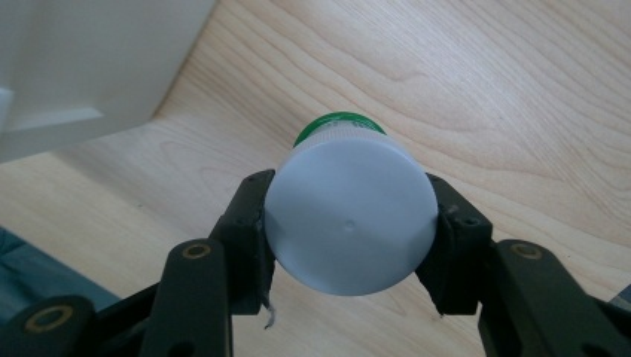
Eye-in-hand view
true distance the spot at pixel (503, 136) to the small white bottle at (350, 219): 15.5 centimeters
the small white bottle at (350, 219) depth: 8.1 centimeters
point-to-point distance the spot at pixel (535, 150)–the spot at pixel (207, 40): 20.4 centimeters
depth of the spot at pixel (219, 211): 21.7 centimeters
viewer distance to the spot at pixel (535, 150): 19.2 centimeters
